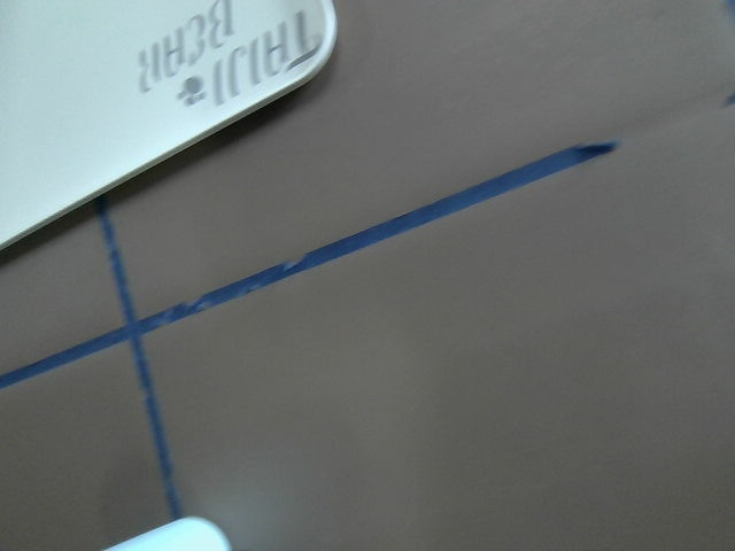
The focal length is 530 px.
point [358, 525] depth estimate: 315 mm
point [248, 297] depth estimate: 342 mm
point [316, 165] depth estimate: 330 mm
point [533, 125] depth estimate: 291 mm
point [708, 274] depth estimate: 263 mm
point [440, 224] depth estimate: 305 mm
point [708, 274] → point [67, 276] length: 409 mm
